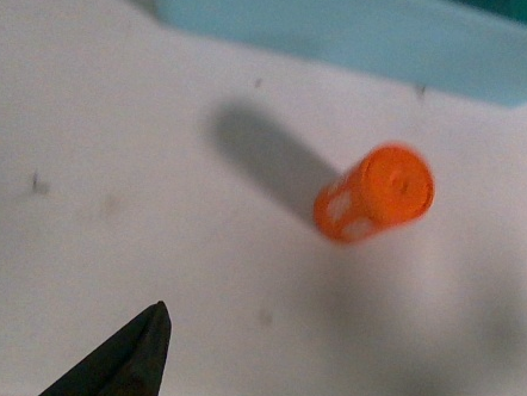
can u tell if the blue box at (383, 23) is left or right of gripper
right
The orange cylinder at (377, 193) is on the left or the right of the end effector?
right
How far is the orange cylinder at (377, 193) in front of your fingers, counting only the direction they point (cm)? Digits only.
14.2
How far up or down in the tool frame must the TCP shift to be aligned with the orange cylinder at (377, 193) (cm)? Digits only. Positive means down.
4.9
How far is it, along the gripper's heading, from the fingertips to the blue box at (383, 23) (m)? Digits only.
0.233
